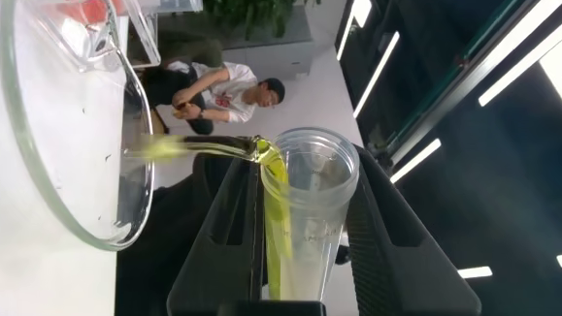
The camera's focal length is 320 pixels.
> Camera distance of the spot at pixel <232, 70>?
7.5 ft or so.
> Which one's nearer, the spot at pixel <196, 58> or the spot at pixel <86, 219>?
The spot at pixel <86, 219> is the nearer one.
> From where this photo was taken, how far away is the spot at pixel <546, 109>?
The depth is 10.1 ft.
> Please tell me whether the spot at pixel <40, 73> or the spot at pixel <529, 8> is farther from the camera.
The spot at pixel <529, 8>, by depth.
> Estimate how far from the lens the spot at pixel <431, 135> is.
Estimated at 14.4 ft.
